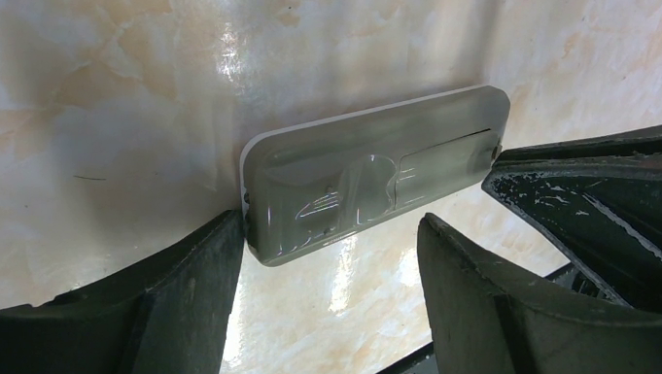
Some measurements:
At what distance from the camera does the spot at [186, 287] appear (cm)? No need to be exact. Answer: 10 cm.
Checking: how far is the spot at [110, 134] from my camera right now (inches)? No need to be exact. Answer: 4 in.
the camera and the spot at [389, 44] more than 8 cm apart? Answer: Yes.
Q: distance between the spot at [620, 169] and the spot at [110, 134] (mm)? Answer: 158 mm.
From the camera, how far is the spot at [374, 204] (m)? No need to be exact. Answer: 0.16 m.
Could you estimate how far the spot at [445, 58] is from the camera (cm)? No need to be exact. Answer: 18 cm.
